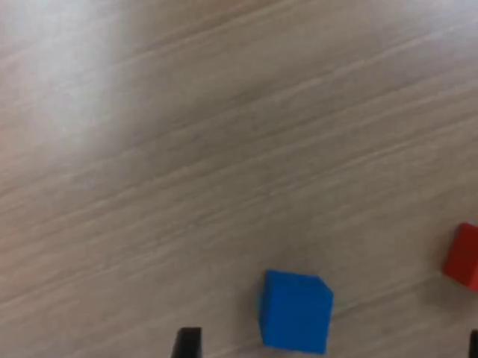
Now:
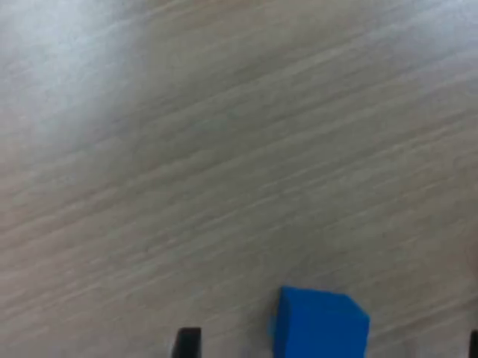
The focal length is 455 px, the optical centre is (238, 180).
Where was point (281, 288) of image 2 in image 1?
[266, 271]
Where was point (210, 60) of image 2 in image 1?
[212, 86]
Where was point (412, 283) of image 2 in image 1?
[372, 268]
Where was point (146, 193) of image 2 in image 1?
[159, 193]
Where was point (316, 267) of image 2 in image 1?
[295, 254]
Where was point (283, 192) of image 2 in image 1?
[270, 194]
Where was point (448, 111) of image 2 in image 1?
[404, 130]
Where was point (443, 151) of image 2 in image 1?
[399, 162]
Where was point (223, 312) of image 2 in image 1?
[220, 290]
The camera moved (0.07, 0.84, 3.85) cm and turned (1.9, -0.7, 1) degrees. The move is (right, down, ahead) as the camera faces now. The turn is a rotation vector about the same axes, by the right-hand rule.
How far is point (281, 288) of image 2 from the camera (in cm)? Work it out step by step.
In image 1: (266, 271)
Lens distortion: small
Without the rotation = (266, 271) rotated by (-1.9, 0.7, -1) degrees = (274, 286)
Disparity in x = 274 - 281 = -7 px, too small to triangulate
Depth: about 17.1 cm
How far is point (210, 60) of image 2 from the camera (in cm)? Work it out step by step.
In image 1: (212, 86)
Lens distortion: small
Without the rotation = (212, 86) rotated by (-1.9, 0.7, -1) degrees = (216, 102)
Disparity in y = 102 - 60 = 42 px
Pixels from centre = 102 - 180 = -78 px
Depth = (focal length * move down - pixels from centre * move ahead) / disparity = (455 * 0.84 - (-78) * 3.85) / 42 = (382.2 - (-300.3)) / 42 = 682.5 / 42 = 16.2 cm
